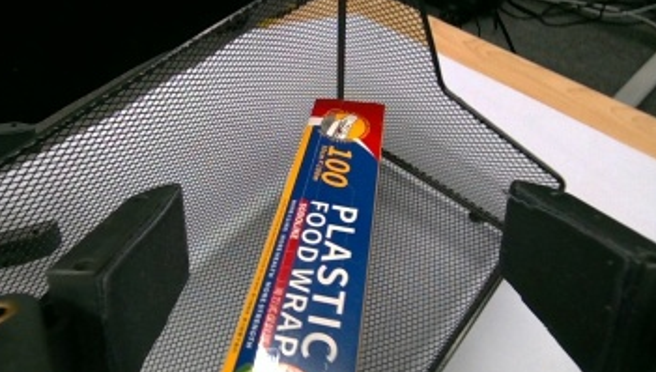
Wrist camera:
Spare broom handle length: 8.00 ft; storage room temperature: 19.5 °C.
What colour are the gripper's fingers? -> Black
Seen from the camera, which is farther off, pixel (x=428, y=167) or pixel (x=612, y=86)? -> pixel (x=612, y=86)
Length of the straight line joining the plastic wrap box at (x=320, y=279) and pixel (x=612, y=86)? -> 1547 millimetres
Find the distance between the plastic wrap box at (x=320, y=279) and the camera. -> 187 millimetres
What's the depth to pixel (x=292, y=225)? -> 208 millimetres
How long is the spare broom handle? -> The spare broom handle is 8.00 ft long.
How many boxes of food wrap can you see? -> Just one
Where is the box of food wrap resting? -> It is resting in a mesh basket.
